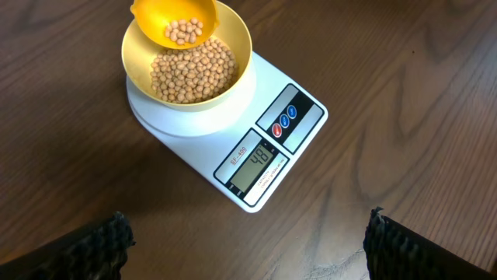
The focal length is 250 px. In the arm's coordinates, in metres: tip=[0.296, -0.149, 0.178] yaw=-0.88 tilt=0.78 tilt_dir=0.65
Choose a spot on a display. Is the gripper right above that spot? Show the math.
Display: at (259, 159)
Spot straight below the gripper: (240, 227)
Error right in the image ≈ 0.019 m
Error up in the image ≈ 0.071 m
Image right, in the arm's axes = (cos(yaw), sin(yaw)) = (cos(-0.88), sin(-0.88)) = (0.637, -0.771)
Image up, in the arm's axes = (-sin(yaw), cos(yaw)) = (0.771, 0.637)
Move = error right × image right + error up × image up = 0.019 × (0.637, -0.771) + 0.071 × (0.771, 0.637) = (0.067, 0.031) m
New position = tip + move = (0.296, -0.149) + (0.067, 0.031) = (0.363, -0.118) m
Length of the move = √(0.067² + 0.031²) = 0.074 m
Lined up (within 0.02 m)? 0.074 ≥ 0.02, so no
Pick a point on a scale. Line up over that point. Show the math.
Scale: at (242, 140)
Spot straight below the gripper: (240, 227)
Error right in the image ≈ 0.000 m
Error up in the image ≈ 0.089 m
Image right, in the arm's axes = (cos(yaw), sin(yaw)) = (cos(-0.88), sin(-0.88)) = (0.637, -0.771)
Image up, in the arm's axes = (-sin(yaw), cos(yaw)) = (0.771, 0.637)
Move = error right × image right + error up × image up = 0.000 × (0.637, -0.771) + 0.089 × (0.771, 0.637) = (0.069, 0.057) m
New position = tip + move = (0.296, -0.149) + (0.069, 0.057) = (0.365, -0.092) m
Length of the move = √(0.069² + 0.057²) = 0.089 m
Lined up to begin with (within 0.02 m)? 0.089 ≥ 0.02, so no
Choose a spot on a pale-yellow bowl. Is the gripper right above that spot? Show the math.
Pale-yellow bowl: at (140, 50)
Spot straight below the gripper: (240, 227)
Error right in the image ≈ -0.104 m
Error up in the image ≈ 0.166 m
Image right, in the arm's axes = (cos(yaw), sin(yaw)) = (cos(-0.88), sin(-0.88)) = (0.637, -0.771)
Image up, in the arm's axes = (-sin(yaw), cos(yaw)) = (0.771, 0.637)
Move = error right × image right + error up × image up = -0.104 × (0.637, -0.771) + 0.166 × (0.771, 0.637) = (0.062, 0.186) m
New position = tip + move = (0.296, -0.149) + (0.062, 0.186) = (0.358, 0.037) m
Length of the move = √(0.062² + 0.186²) = 0.196 m
Lined up (within 0.02 m)? 0.196 ≥ 0.02, so no
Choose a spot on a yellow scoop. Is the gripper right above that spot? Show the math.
Yellow scoop: at (154, 12)
Spot straight below the gripper: (240, 227)
Error right in the image ≈ -0.090 m
Error up in the image ≈ 0.197 m
Image right, in the arm's axes = (cos(yaw), sin(yaw)) = (cos(-0.88), sin(-0.88)) = (0.637, -0.771)
Image up, in the arm's axes = (-sin(yaw), cos(yaw)) = (0.771, 0.637)
Move = error right × image right + error up × image up = -0.090 × (0.637, -0.771) + 0.197 × (0.771, 0.637) = (0.095, 0.195) m
New position = tip + move = (0.296, -0.149) + (0.095, 0.195) = (0.391, 0.046) m
Length of the move = √(0.095² + 0.195²) = 0.217 m
Lined up (within 0.02 m)? 0.217 ≥ 0.02, so no
